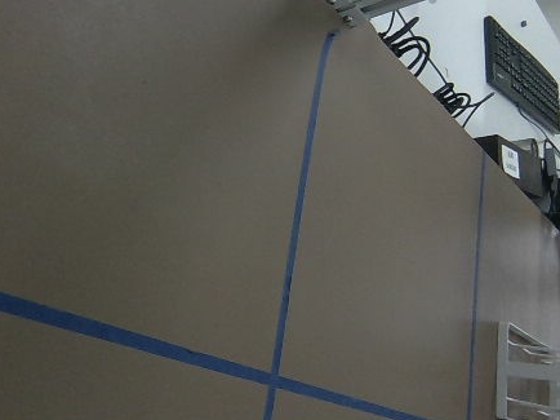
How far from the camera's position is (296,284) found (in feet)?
1.764

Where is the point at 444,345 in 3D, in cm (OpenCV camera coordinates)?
(19.9, 16.4, 75.4)

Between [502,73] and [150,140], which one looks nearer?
[150,140]

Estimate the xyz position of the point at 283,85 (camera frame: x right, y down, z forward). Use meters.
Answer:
(0.003, -0.113, 0.546)

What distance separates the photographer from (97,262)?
37.9 cm

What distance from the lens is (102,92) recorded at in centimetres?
39.1

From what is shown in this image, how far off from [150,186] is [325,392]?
0.266 metres

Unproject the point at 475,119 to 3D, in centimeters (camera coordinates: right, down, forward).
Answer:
(37.4, -17.4, 118.2)

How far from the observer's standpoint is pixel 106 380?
0.378 metres

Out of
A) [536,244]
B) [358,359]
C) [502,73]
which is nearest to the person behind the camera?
[358,359]

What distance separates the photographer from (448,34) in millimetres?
1124

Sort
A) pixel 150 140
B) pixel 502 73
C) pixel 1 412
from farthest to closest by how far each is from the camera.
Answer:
1. pixel 502 73
2. pixel 150 140
3. pixel 1 412

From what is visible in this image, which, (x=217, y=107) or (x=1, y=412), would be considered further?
(x=217, y=107)

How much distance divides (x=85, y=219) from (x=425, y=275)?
18.48 inches

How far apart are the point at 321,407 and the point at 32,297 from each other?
0.997ft

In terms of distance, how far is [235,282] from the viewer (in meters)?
0.477

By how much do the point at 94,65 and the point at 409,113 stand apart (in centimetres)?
45.1

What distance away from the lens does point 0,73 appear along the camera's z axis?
13.22 inches

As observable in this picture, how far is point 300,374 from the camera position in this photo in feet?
1.745

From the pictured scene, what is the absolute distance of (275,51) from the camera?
0.542 metres

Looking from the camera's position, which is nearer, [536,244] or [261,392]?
[261,392]

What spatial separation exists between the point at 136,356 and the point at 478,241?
603 mm

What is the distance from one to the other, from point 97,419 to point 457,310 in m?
0.542
